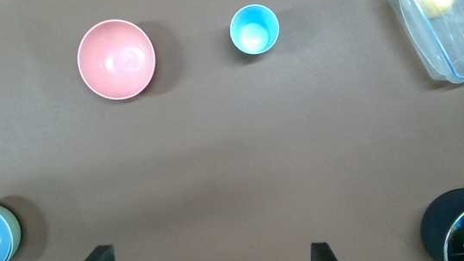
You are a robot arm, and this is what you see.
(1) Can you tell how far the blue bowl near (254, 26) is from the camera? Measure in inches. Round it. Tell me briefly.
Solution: The distance between the lens and the blue bowl near (254, 26) is 23 in.
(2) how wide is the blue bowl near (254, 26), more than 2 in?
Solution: Yes.
